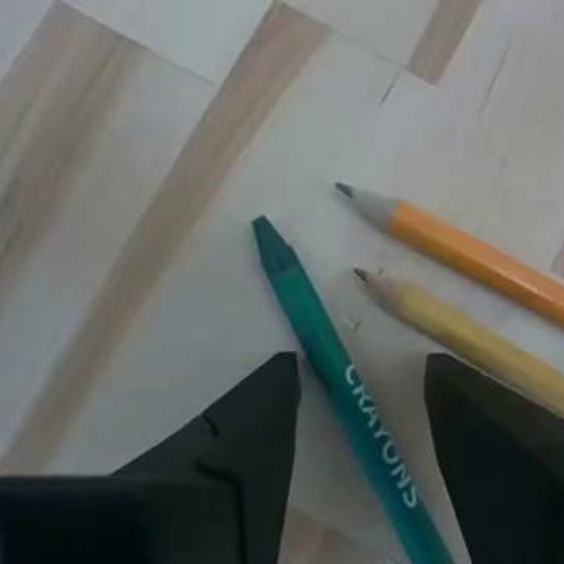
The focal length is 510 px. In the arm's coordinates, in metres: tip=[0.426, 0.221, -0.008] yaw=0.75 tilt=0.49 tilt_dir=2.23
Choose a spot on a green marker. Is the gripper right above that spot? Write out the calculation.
Green marker: at (300, 300)
Where the gripper would land: (360, 371)
Error right in the picture ≈ -0.013 m
Error up in the picture ≈ 0.015 m
Picture right, in the arm's axes = (cos(yaw), sin(yaw)) = (cos(0.75), sin(0.75)) = (0.732, 0.682)
Picture up, in the arm's axes = (-sin(yaw), cos(yaw)) = (-0.682, 0.732)
Move = error right × picture right + error up × picture up = -0.013 × (0.732, 0.682) + 0.015 × (-0.682, 0.732) = (-0.020, 0.002) m
Goal = tip + move = (0.426, 0.221) + (-0.020, 0.002) = (0.406, 0.223) m
Length of the move = √((-0.020)² + 0.002²) = 0.02010 m
Lined up (within 0.02 m)? 0.02010 ≥ 0.02, so no
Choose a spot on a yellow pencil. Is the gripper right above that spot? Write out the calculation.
Yellow pencil: at (550, 389)
Where the gripper would land: (360, 371)
Error right in the picture ≈ 0.044 m
Error up in the picture ≈ -0.004 m
Picture right, in the arm's axes = (cos(yaw), sin(yaw)) = (cos(0.75), sin(0.75)) = (0.732, 0.682)
Picture up, in the arm's axes = (-sin(yaw), cos(yaw)) = (-0.682, 0.732)
Move = error right × picture right + error up × picture up = 0.044 × (0.732, 0.682) + (-0.004) × (-0.682, 0.732) = (0.035, 0.027) m
Goal = tip + move = (0.426, 0.221) + (0.035, 0.027) = (0.461, 0.248) m
Length of the move = √(0.035² + 0.027²) = 0.044 m
Lined up (within 0.02 m)? 0.044 ≥ 0.02, so no
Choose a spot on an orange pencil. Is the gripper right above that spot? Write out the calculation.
Orange pencil: at (488, 265)
Where the gripper would land: (360, 371)
Error right in the picture ≈ 0.030 m
Error up in the picture ≈ 0.023 m
Picture right, in the arm's axes = (cos(yaw), sin(yaw)) = (cos(0.75), sin(0.75)) = (0.732, 0.682)
Picture up, in the arm's axes = (-sin(yaw), cos(yaw)) = (-0.682, 0.732)
Move = error right × picture right + error up × picture up = 0.030 × (0.732, 0.682) + 0.023 × (-0.682, 0.732) = (0.006, 0.037) m
Goal = tip + move = (0.426, 0.221) + (0.006, 0.037) = (0.432, 0.258) m
Length of the move = √(0.006² + 0.037²) = 0.037 m
Lined up (within 0.02 m)? 0.037 ≥ 0.02, so no
